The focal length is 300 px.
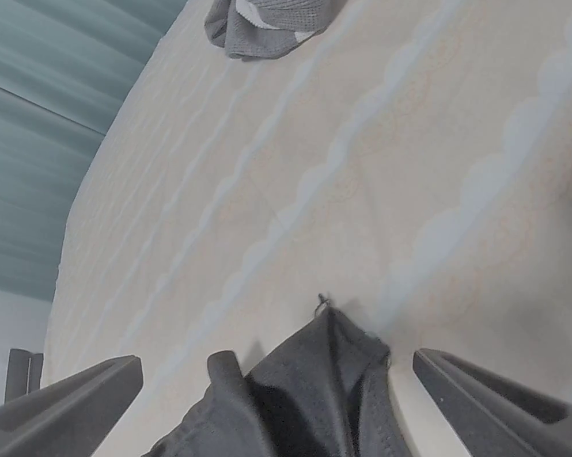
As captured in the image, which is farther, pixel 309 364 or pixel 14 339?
pixel 14 339

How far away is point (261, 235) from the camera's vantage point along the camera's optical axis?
0.19m

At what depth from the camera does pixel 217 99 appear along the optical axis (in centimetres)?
30.3

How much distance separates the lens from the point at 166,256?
27.4 centimetres

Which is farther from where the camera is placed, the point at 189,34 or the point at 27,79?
the point at 27,79

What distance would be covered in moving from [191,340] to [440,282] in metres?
0.17

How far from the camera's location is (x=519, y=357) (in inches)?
3.19

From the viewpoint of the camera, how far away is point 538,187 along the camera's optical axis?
90 millimetres

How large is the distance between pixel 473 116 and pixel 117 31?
1462 mm

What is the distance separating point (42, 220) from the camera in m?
1.53

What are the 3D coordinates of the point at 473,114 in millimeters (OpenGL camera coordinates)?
(83, 49, -113)

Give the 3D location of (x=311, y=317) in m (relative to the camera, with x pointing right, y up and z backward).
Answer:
(0.013, -0.044, -0.144)

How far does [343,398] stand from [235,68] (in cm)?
31.3

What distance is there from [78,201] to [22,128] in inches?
23.07

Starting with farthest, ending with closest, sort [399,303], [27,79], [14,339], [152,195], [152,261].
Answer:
[14,339] > [27,79] > [152,195] > [152,261] > [399,303]

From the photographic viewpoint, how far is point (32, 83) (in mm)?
1010

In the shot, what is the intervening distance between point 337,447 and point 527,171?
13.2cm

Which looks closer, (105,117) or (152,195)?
(152,195)

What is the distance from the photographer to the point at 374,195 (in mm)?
140

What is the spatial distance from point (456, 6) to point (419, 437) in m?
0.21

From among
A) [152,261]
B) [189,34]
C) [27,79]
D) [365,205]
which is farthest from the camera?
[27,79]

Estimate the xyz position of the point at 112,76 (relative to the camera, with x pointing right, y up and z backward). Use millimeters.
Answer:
(-800, 697, -1144)

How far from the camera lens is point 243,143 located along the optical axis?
0.23 metres
